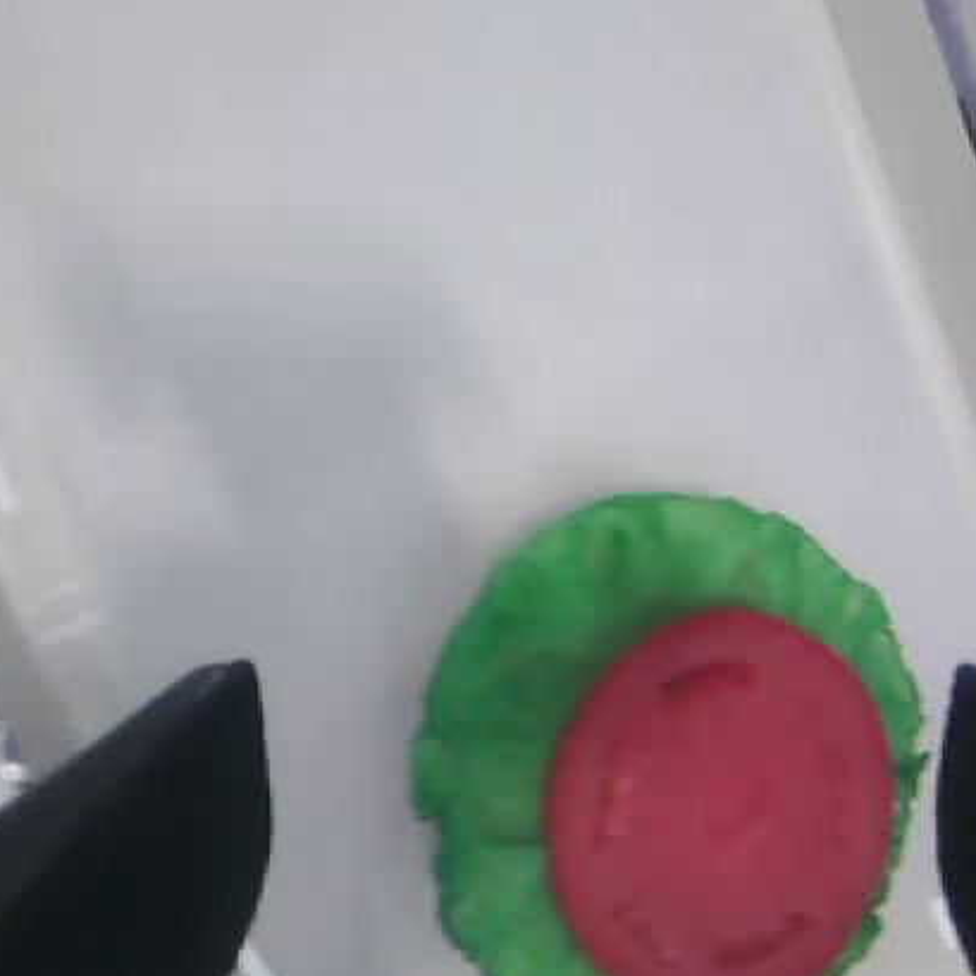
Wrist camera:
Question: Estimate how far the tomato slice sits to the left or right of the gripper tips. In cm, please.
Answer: Right 2.3 cm

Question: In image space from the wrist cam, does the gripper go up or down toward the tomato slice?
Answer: Down

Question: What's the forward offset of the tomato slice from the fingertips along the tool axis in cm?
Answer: ~7.5 cm

